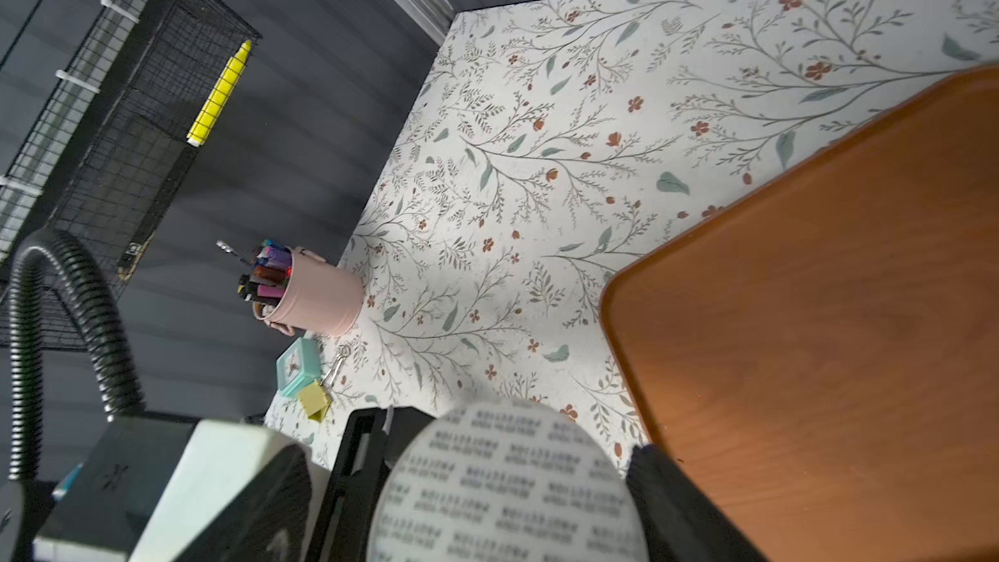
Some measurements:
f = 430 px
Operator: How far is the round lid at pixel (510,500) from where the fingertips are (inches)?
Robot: 0.8 in.
